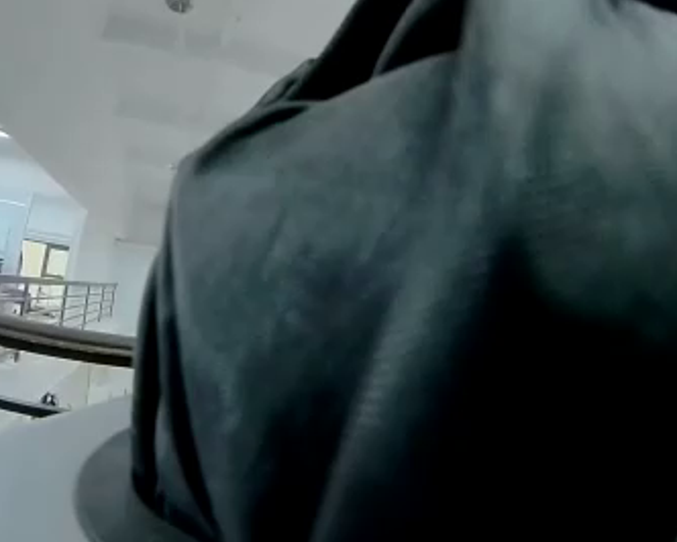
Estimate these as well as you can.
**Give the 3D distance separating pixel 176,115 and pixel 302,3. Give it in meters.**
2.499

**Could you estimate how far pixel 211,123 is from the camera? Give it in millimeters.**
3824

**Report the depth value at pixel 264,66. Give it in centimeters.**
285.8

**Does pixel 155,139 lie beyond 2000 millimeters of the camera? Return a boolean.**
True

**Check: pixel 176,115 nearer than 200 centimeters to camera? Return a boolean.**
False

